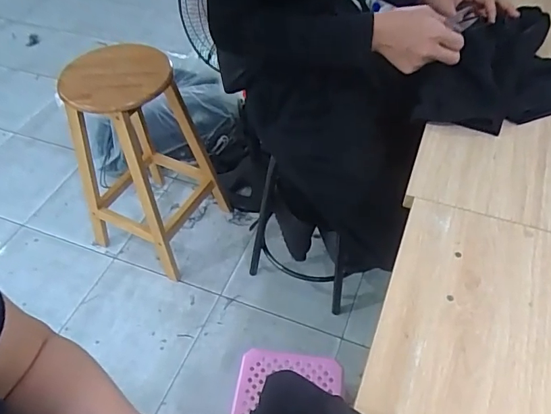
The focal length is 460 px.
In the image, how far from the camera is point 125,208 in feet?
5.578

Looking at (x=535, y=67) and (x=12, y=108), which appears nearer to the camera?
(x=535, y=67)

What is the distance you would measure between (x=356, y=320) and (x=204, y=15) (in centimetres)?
93.9

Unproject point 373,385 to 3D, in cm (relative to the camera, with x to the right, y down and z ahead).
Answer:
(10.2, 18.6, 48.4)

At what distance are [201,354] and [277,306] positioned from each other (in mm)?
259

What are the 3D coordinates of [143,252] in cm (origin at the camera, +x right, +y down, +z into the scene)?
(-43.7, 15.1, 152.9)

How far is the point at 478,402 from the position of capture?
472 mm

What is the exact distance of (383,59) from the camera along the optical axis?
76.6cm

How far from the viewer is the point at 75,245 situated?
1535mm

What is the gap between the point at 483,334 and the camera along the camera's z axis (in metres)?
0.519

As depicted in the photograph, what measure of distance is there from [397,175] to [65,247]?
3.846 feet

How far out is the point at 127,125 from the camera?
1.120 metres

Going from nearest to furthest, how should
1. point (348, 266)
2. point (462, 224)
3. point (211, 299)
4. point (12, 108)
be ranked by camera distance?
1. point (462, 224)
2. point (348, 266)
3. point (211, 299)
4. point (12, 108)

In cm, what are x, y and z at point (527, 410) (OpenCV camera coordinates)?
(25.4, 20.5, 46.7)

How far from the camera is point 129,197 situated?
1684mm

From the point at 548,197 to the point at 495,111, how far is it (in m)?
0.173

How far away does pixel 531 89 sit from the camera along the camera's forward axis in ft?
2.510

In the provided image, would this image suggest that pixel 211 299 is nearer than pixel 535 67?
No

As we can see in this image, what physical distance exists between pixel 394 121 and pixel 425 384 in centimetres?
46.0

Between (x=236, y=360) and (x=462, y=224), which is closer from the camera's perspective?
(x=462, y=224)

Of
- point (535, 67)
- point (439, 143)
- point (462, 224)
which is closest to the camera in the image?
point (462, 224)

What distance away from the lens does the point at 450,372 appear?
19.35 inches

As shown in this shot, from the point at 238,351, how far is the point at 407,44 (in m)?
0.954
